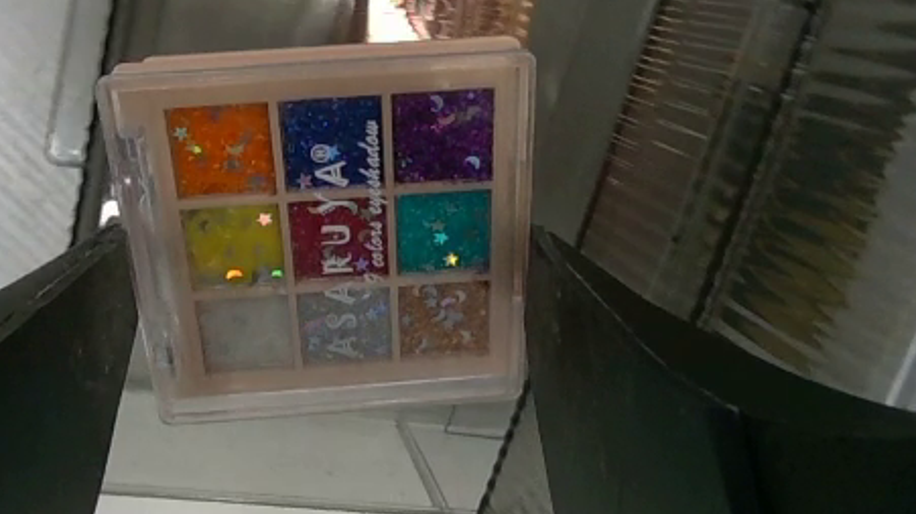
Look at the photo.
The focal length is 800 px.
### will need to grip the small multicolour glitter eyeshadow palette seen at (x=321, y=204), how wide is it
[A] 2.9cm
[B] 7.0cm
[C] 4.5cm
[B] 7.0cm

### Say the depth of the small multicolour glitter eyeshadow palette seen at (x=321, y=204).
[A] 116.4cm
[B] 56.9cm
[C] 13.6cm
[D] 27.9cm
[C] 13.6cm

